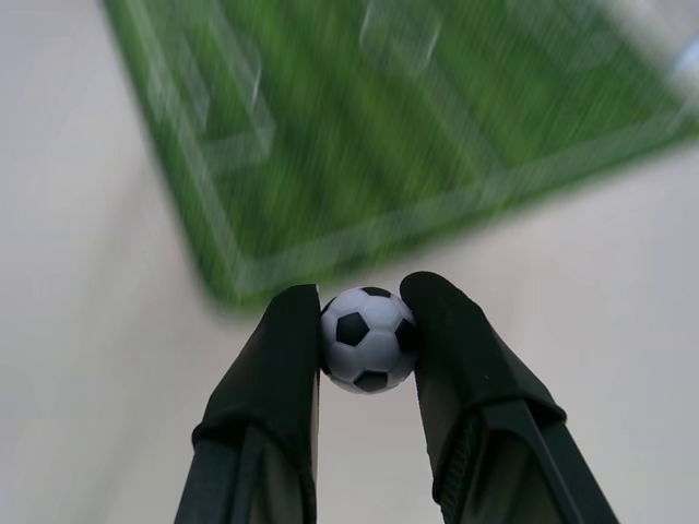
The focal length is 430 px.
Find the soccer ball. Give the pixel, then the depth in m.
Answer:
[367,337], 0.081 m

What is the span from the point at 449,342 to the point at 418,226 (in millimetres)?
92

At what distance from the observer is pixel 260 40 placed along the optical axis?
0.187 m

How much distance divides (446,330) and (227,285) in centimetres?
8.6

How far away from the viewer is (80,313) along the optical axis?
0.452 ft

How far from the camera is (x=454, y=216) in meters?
0.161

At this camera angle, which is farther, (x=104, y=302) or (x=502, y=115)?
(x=502, y=115)

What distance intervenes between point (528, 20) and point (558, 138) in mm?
72

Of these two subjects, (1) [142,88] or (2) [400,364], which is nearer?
(2) [400,364]

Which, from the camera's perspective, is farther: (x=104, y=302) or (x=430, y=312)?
(x=104, y=302)

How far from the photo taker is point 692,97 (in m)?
0.197

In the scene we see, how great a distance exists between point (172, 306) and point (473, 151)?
128mm

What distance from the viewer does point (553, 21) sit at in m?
0.210

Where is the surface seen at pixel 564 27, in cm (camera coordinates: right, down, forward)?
(10.8, -11.4, 20.8)

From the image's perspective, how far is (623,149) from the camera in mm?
182

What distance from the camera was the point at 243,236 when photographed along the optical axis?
147 mm

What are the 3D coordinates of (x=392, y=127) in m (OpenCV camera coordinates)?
(0.020, -0.054, 0.173)

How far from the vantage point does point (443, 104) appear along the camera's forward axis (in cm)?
18.3
